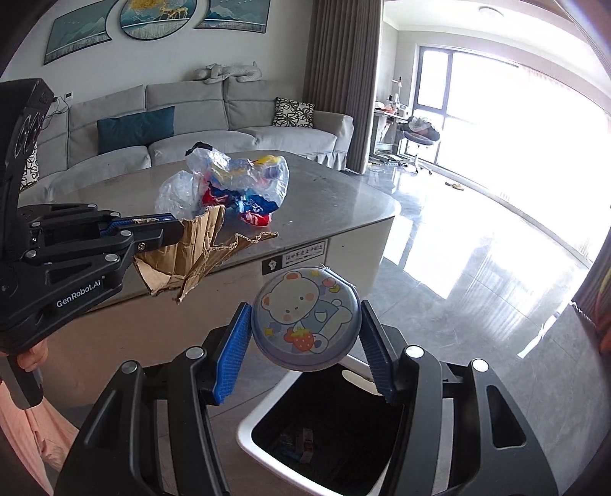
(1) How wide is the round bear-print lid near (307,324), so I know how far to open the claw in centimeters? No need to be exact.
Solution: About 5 cm.
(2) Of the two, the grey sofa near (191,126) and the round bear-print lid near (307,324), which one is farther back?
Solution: The grey sofa.
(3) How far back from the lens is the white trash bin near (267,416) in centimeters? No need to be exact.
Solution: About 25 cm.
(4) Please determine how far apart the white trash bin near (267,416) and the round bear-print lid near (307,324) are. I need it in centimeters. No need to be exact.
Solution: About 24 cm.
